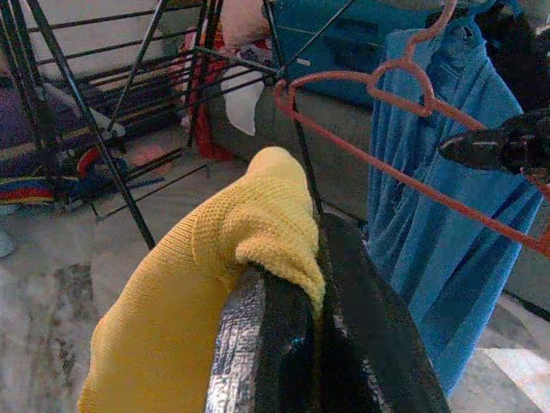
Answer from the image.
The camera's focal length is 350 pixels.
Relative to the camera, the surface at (30, 293) sits at a depth of 98.0 cm.
Measured from the camera, the farther of the surface at (235, 297) and the surface at (80, 196) is the surface at (80, 196).
Of the surface at (324, 284) and the surface at (195, 97), the camera is closer to the surface at (324, 284).
From the lens, the surface at (198, 210) is about 8.0 cm away.
Measured point to point, the surface at (235, 297) and the surface at (324, 284) are 1.6 cm apart.
